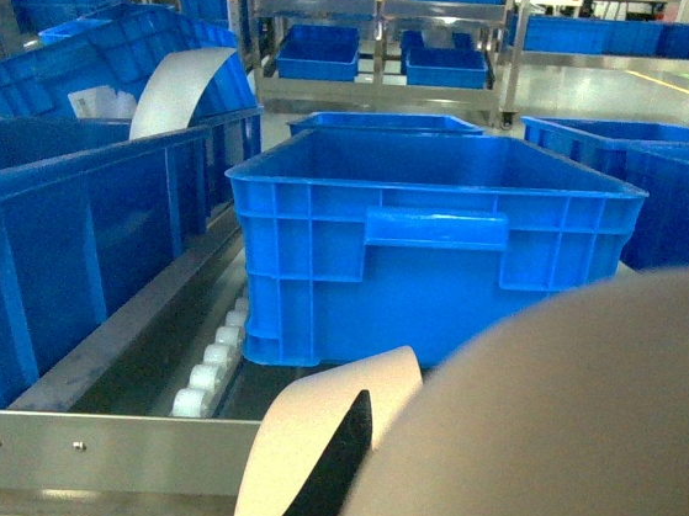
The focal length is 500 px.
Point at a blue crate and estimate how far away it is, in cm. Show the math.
Pixel: (401, 239)
Endpoints: (246, 248), (622, 245)
Size in pixels = √((622 − 246)² + (248 − 245)²) = 376 px
Physical size ≈ 28.6 cm
Depth = focal length × physical size / size in pixels = 500 × 28.6 / 376 = 38.0 cm
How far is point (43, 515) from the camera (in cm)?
36.0
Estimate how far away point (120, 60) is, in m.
0.713
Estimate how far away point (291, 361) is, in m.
0.411
